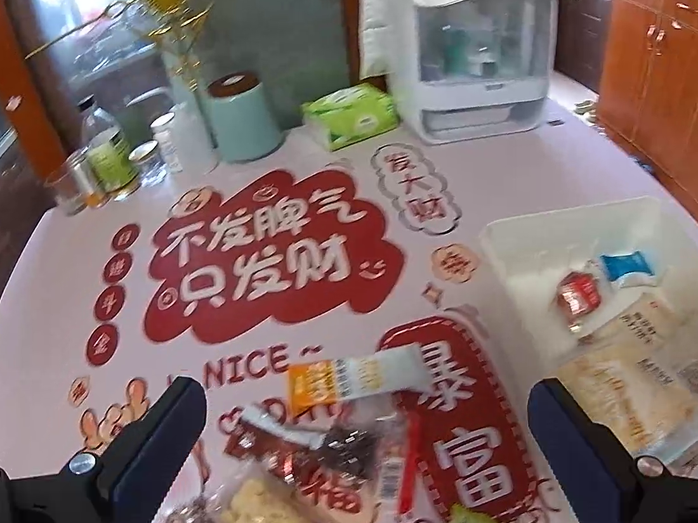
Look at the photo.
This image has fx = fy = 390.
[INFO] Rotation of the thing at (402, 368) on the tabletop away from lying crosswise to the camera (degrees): 7 degrees
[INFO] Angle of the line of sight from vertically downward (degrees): 43 degrees
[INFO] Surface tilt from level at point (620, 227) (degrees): 83 degrees
